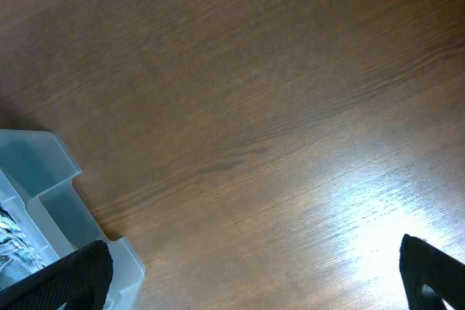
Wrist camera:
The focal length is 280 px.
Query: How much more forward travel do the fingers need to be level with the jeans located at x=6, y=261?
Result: 0.136 m
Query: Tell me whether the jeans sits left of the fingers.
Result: yes
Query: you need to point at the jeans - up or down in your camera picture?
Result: down
